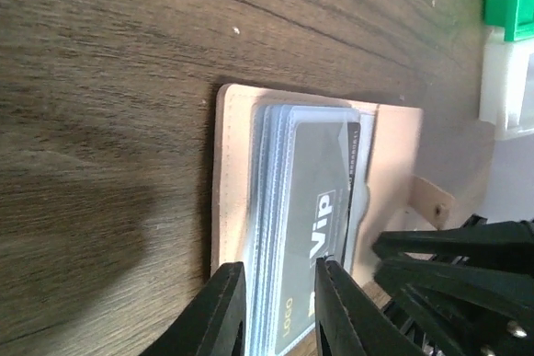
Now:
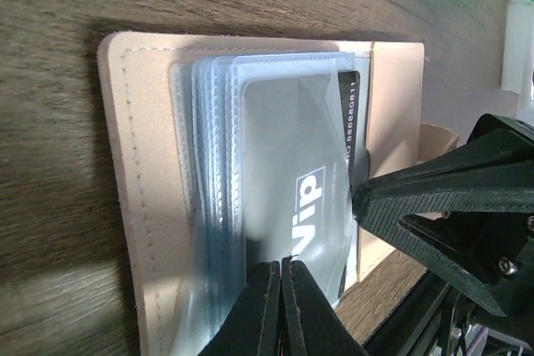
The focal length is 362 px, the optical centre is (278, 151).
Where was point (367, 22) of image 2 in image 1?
[344, 71]
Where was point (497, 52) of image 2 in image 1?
[475, 86]
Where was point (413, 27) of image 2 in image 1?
[388, 71]
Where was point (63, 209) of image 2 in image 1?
[84, 236]
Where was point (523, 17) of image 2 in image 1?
[498, 56]
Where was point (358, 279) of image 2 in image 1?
hidden
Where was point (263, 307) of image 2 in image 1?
on the gripper
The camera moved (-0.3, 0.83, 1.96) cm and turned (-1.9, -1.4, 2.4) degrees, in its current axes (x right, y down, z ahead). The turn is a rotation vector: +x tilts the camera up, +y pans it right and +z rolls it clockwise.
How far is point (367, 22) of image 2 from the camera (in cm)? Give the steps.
Match in image 1: (344, 71)
Lens distortion: small
With the camera's turn undone = (344, 71) rotated by (1.9, 1.4, -2.4) degrees = (350, 55)
Shift in y = 55 - 22 = 33 px
Pixels from centre = 55 - 151 = -96 px
Depth = (focal length · move down - pixels from centre · move ahead) / shift = (362 · 0.83 - (-96) · 1.96) / 33 = (300.46 - (-188.16)) / 33 = 488.62 / 33 = 14.8 cm
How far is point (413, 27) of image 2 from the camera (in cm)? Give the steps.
Match in image 1: (388, 71)
Lens distortion: small
With the camera's turn undone = (388, 71) rotated by (1.9, 1.4, -2.4) degrees = (395, 53)
Shift in y = 53 - 27 = 26 px
Pixels from centre = 53 - 151 = -98 px
Depth = (focal length · move down - pixels from centre · move ahead) / shift = (362 · 0.83 - (-98) · 1.96) / 26 = (300.46 - (-192.08)) / 26 = 492.54 / 26 = 18.9 cm
